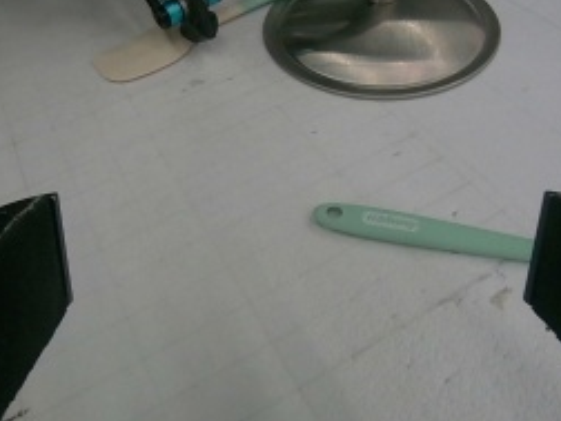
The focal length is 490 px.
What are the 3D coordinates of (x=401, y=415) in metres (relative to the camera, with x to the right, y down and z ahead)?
(0.042, 0.072, 0.175)

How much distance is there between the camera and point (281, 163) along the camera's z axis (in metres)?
0.247

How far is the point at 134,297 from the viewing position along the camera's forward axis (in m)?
0.206

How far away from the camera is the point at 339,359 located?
0.187 meters

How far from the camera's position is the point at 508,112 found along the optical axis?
261 mm

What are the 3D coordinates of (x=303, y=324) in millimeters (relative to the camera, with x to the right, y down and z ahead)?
(9, 45, 197)

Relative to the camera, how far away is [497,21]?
0.306 metres

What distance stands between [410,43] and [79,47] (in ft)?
0.717

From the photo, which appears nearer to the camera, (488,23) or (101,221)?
(101,221)

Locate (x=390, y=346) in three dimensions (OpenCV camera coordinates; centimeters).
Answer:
(4.1, 5.1, 19.0)

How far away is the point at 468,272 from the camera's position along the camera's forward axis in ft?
0.679

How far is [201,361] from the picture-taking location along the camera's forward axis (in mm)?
189

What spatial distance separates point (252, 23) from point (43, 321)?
28.7cm

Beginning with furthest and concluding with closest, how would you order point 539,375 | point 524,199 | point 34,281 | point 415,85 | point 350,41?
point 350,41
point 415,85
point 524,199
point 539,375
point 34,281

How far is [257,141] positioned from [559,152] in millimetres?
149

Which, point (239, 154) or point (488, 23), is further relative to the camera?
point (488, 23)

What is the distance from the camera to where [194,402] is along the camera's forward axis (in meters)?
0.180

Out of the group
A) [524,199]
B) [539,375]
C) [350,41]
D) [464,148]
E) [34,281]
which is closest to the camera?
[34,281]

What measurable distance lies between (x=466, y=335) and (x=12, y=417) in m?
0.175

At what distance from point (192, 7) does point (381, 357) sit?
225 mm

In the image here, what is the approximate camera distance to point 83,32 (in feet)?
1.085

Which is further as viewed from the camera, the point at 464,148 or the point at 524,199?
the point at 464,148

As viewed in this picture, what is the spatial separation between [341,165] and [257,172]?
1.67 inches
